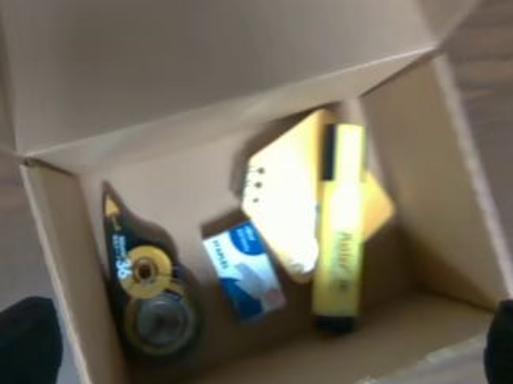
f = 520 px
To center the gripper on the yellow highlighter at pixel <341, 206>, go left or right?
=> right
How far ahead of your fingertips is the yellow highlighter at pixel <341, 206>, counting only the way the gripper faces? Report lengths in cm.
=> 17.7
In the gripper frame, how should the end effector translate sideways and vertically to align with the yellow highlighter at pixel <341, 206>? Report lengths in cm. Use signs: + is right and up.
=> 4.0, -8.8
